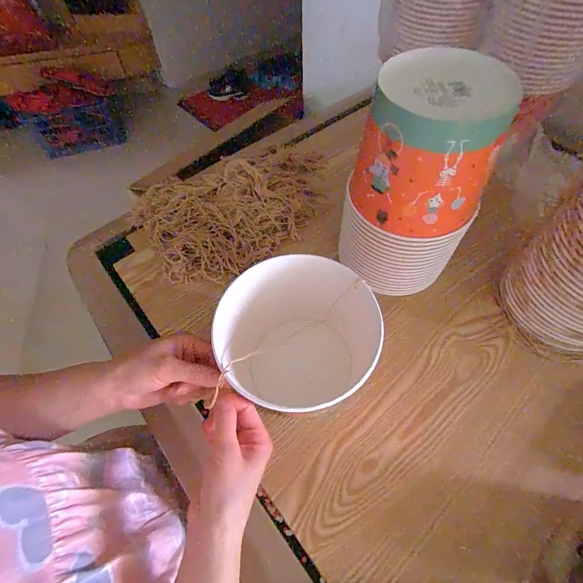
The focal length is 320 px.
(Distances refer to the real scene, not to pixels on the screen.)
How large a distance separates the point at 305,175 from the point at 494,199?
374 millimetres

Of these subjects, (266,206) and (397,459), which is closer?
(397,459)

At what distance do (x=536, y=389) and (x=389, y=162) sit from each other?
0.349 m

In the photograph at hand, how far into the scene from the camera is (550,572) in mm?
303

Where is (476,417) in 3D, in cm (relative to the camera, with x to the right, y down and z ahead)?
(22.4, 15.1, 38.6)

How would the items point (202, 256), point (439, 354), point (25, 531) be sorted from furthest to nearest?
point (202, 256)
point (439, 354)
point (25, 531)

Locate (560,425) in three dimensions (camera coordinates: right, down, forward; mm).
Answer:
(330, 163, 389)

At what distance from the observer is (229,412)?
29.1 centimetres

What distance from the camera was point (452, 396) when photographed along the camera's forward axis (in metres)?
0.401

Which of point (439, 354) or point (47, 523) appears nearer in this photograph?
point (47, 523)

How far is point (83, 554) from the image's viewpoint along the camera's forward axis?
25.8 centimetres

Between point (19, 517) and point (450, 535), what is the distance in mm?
380

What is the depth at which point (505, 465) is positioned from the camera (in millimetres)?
361

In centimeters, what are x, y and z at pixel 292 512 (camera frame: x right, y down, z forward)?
(0.1, 23.4, 34.4)

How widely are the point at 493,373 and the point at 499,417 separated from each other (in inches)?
2.11

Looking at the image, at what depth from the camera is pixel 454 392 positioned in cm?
40.3

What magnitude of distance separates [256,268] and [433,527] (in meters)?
0.328

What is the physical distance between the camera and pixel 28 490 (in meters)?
0.251

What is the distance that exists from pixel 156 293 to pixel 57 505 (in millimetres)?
297

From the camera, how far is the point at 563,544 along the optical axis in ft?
1.038

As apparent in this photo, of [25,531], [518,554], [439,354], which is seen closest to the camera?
[25,531]

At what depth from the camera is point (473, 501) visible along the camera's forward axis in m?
0.344

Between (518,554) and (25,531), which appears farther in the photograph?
(518,554)
